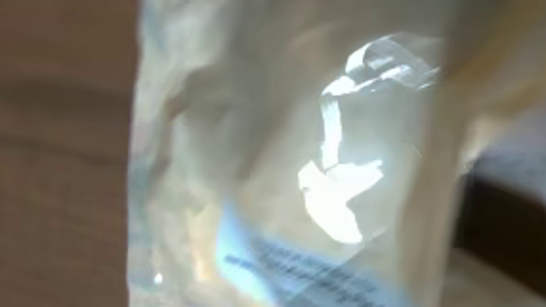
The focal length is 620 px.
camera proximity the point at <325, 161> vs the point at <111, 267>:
The point at <325, 161>
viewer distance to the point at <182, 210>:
19 cm
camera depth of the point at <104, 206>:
21 cm
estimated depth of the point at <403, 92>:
15 cm
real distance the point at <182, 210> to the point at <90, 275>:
5 cm
